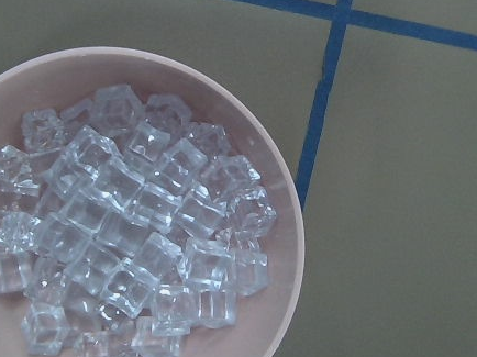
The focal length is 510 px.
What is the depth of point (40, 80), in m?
0.27
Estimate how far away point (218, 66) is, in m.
0.34
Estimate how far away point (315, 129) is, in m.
0.34
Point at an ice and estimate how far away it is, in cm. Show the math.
Pixel: (44, 324)
Opposite edges: (42, 354), (47, 304)
Span in the image = sqrt((47 - 42)^2 + (354 - 304)^2) = 50 px
Physical span: about 2.9 cm
Distance = focal length * physical span / span in the image = 510 * 2.9 / 50 = 29.6 cm
